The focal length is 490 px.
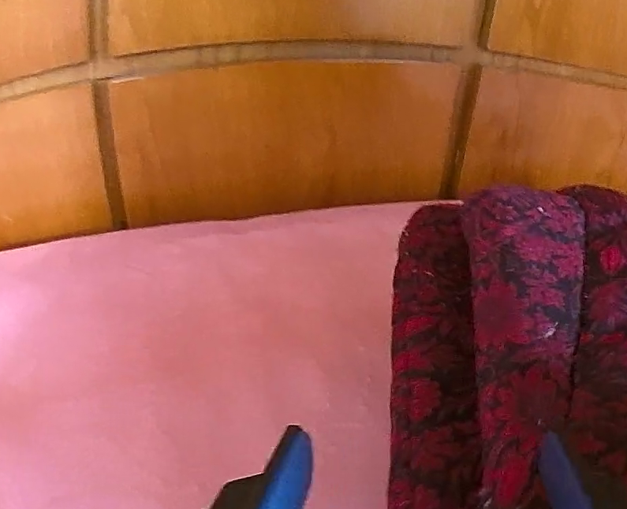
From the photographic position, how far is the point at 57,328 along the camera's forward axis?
325 mm

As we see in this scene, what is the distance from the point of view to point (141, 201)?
0.526 metres

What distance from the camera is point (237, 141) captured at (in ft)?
1.696

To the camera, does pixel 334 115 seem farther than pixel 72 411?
Yes

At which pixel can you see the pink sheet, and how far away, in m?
(74, 382), 0.282 m

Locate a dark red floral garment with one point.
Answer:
(547, 343)

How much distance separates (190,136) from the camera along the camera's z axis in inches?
19.76

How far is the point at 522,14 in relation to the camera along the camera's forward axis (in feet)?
1.605

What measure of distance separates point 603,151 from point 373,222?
42.4 centimetres

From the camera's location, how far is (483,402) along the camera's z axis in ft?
0.499

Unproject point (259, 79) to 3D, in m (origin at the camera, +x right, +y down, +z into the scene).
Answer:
(-0.062, -0.182, 0.486)

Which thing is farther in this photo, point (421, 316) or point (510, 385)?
point (421, 316)

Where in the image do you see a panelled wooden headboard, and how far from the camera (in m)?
(271, 27), 0.458 m

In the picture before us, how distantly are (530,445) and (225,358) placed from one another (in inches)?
8.40

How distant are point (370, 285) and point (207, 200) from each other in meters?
0.258

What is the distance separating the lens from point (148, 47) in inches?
17.33

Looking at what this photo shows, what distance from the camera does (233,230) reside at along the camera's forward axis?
451mm

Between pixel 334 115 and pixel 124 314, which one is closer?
pixel 124 314

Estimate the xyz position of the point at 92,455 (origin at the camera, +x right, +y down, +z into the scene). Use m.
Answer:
(-0.130, 0.105, 0.237)

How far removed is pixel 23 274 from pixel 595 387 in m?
0.441
